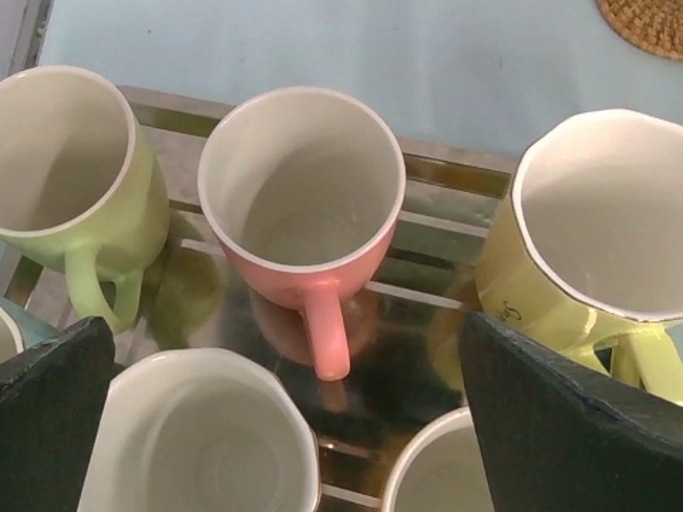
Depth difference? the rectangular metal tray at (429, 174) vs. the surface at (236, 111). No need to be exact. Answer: Around 104 mm, I think.
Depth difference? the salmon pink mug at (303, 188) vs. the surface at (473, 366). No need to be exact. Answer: Around 168 mm, I think.
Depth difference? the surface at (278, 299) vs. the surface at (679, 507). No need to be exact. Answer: Around 198 mm, I think.
